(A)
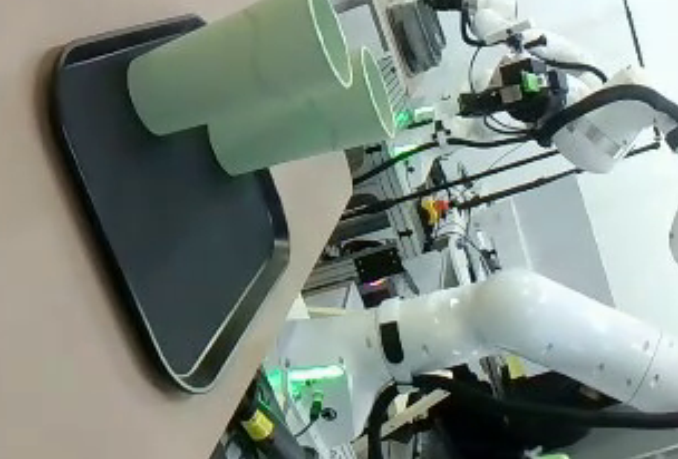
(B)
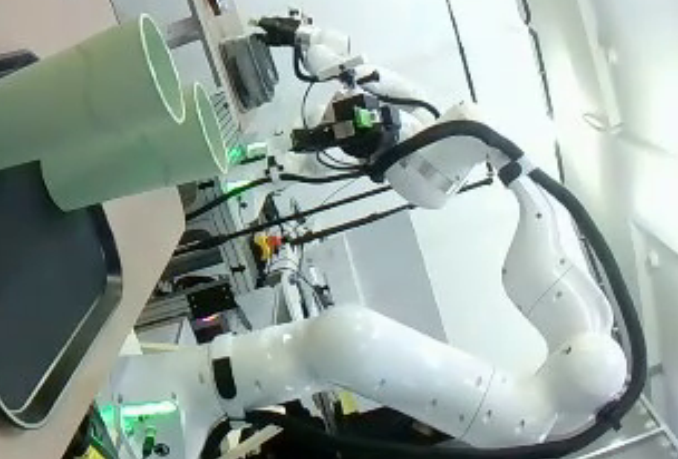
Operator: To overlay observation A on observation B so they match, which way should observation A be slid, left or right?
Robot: left
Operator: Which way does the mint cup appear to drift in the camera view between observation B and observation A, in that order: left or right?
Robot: right
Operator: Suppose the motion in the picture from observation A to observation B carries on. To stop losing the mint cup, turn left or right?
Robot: left
